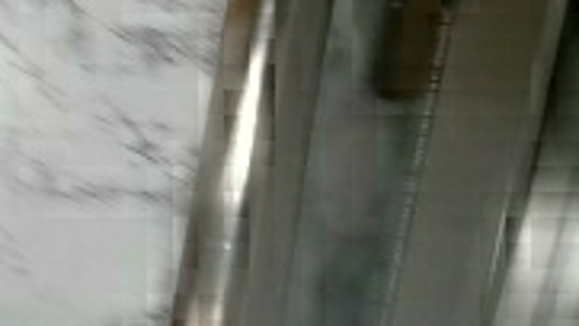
Q1. For this image, determine the depth of pixel (27, 202). In millimeters, please.
A1. 377 millimeters

Q2. Give me the depth of pixel (27, 270). In millimeters, please.
A2. 379 millimeters

Q3. depth from camera for pixel (129, 257)
In millimeters, please.
A3. 384 millimeters

